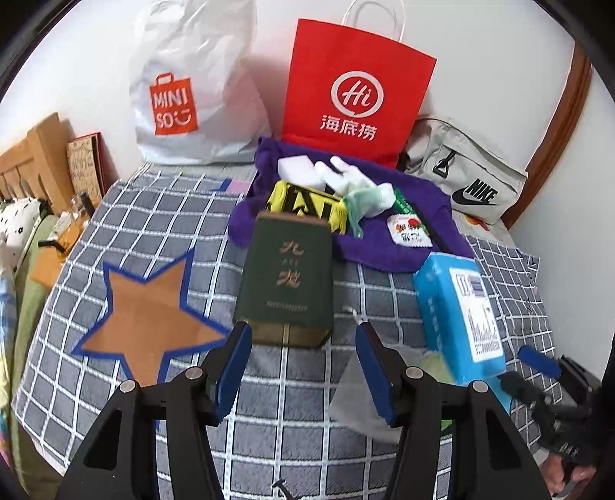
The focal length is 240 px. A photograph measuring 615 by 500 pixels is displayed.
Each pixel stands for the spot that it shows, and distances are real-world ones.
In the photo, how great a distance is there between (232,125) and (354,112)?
198mm

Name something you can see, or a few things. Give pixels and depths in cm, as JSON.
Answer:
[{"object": "purple towel", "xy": [392, 246], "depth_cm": 27.1}, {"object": "dark green box", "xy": [286, 281], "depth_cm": 19.0}, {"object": "red paper bag", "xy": [354, 92], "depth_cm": 29.5}, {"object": "brown star mat", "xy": [150, 319], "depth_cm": 20.3}, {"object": "white Miniso bag", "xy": [192, 96], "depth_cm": 23.2}, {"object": "white sponge", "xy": [296, 169], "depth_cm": 33.4}]

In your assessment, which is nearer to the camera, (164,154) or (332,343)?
(332,343)

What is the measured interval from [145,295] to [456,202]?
0.561 meters

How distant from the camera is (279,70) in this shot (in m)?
0.348

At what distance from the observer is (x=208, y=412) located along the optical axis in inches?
2.39

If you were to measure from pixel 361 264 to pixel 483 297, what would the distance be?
16.6 cm

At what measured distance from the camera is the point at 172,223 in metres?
0.280

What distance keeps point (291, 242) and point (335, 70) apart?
0.292 m

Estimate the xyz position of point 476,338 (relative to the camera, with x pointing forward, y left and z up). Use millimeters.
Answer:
(192, -182, -75)

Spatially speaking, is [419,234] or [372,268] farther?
[419,234]

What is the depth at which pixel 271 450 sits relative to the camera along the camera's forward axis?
0.158 meters

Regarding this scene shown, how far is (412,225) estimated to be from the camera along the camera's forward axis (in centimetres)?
33.2

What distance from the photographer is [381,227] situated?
13.26 inches

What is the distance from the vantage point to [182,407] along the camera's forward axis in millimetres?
56

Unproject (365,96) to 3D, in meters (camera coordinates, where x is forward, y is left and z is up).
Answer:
(0.298, -0.100, 0.275)

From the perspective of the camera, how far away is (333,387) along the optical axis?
0.203m

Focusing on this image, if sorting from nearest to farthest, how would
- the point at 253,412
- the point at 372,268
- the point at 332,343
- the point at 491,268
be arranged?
the point at 253,412, the point at 332,343, the point at 372,268, the point at 491,268
